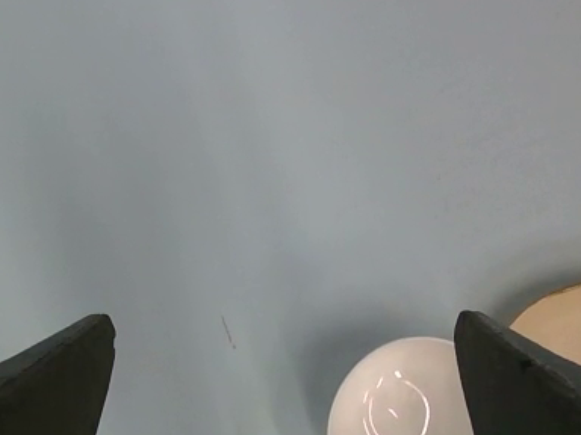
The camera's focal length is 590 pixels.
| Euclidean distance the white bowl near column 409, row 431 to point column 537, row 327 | 118 mm |
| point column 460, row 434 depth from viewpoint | 412 mm |
